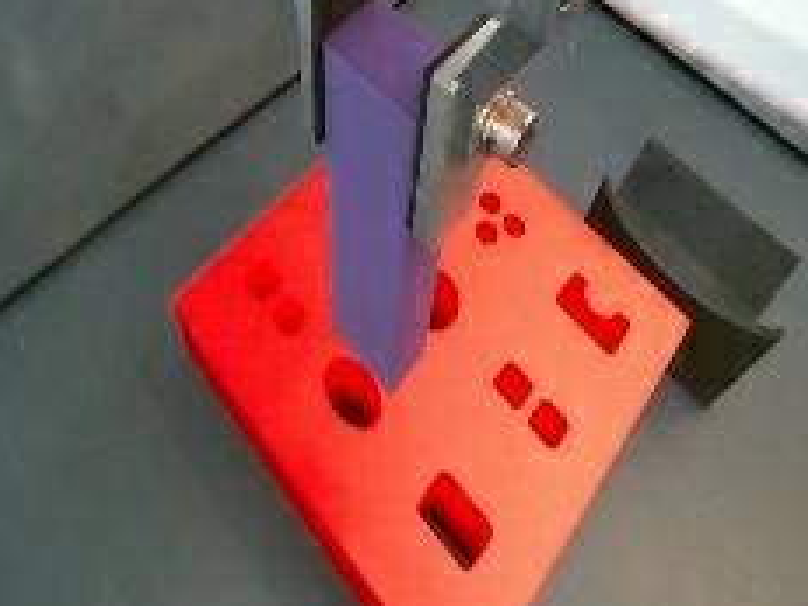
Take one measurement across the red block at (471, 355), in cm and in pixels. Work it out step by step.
Physical size ≈ 22.7 cm
Edges: (308, 519), (593, 234)
Size in the image = √((593 − 308)² + (519 − 234)²) = 403 px
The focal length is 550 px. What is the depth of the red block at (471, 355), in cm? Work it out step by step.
Distance = focal length × physical size ÷ size in the image = 550 × 22.7 ÷ 403 = 31.0 cm
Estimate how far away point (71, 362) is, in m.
0.36
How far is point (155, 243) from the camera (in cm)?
40.8
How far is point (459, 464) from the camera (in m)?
0.29
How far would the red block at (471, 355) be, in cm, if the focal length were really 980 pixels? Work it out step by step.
Distance = focal length × physical size ÷ size in the image = 980 × 22.7 ÷ 403 = 55.2 cm
